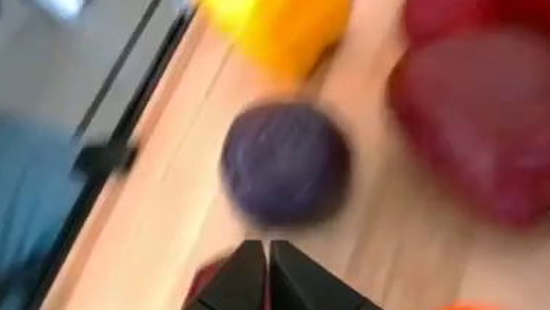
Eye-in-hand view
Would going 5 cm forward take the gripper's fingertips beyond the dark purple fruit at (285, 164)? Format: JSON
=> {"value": false}
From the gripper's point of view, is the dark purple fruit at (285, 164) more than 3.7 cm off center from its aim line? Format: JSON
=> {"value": false}
